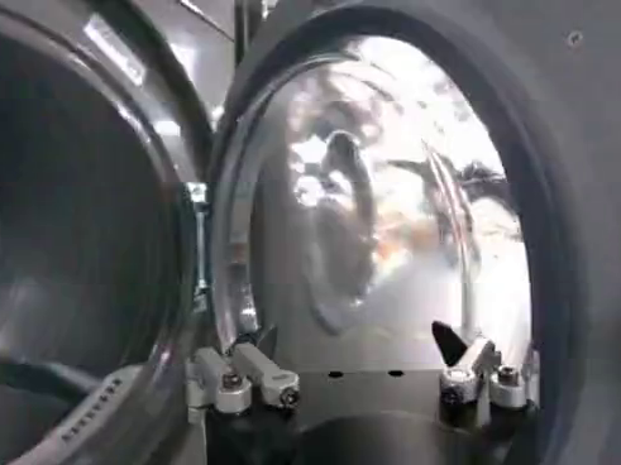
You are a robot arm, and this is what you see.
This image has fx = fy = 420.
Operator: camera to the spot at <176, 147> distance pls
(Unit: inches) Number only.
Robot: 20.2
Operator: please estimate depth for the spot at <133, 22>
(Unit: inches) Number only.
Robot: 17.5
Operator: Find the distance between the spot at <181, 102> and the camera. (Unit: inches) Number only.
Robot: 20.2
